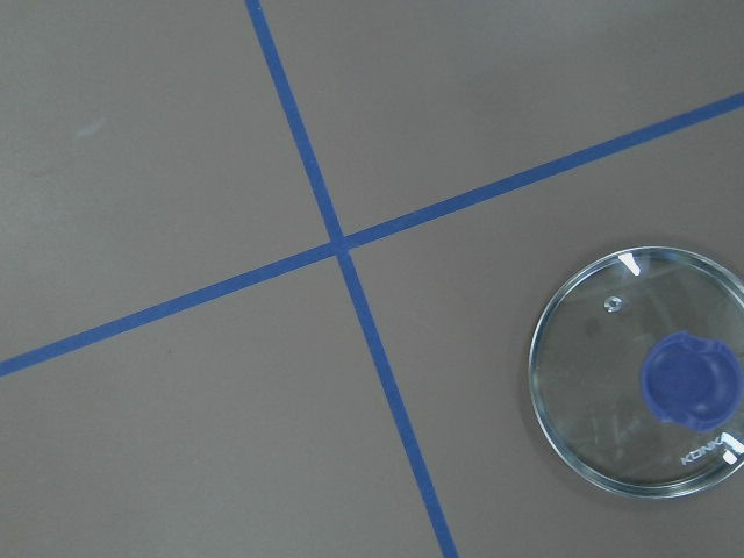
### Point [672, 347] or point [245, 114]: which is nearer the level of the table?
point [245, 114]

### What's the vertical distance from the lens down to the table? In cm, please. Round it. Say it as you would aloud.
thirty-nine centimetres

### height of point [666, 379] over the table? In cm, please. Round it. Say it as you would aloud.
five centimetres

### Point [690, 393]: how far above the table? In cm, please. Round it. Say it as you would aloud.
five centimetres

